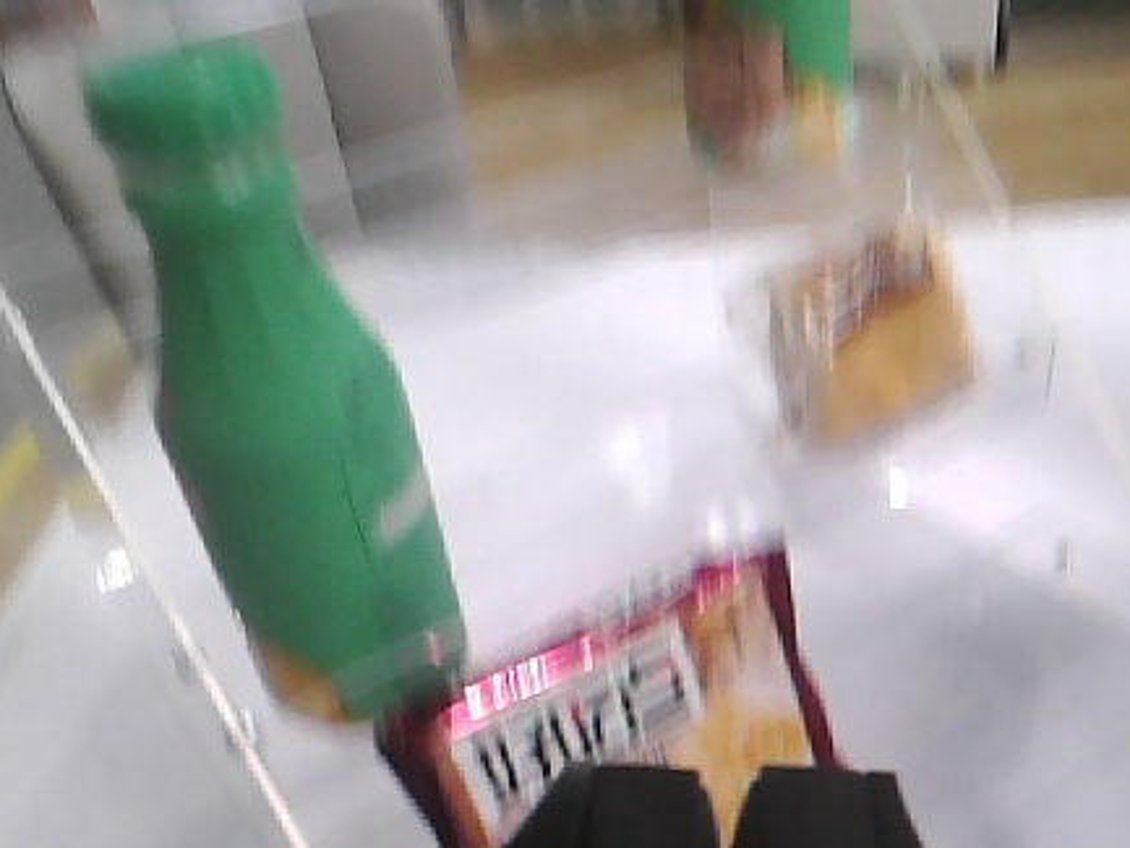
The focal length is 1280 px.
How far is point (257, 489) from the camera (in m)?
0.337
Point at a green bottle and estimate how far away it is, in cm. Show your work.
Position in the image: (285, 424)
Edges: (135, 58), (402, 702)
Span in the image = √((402 - 135)² + (702 - 58)²) = 697 px
Actual span ≈ 18.7 cm
Distance from the camera = focal length · actual span / span in the image = 1280 · 18.7 / 697 = 34.3 cm
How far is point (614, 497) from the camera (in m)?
0.661
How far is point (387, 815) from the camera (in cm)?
50.9
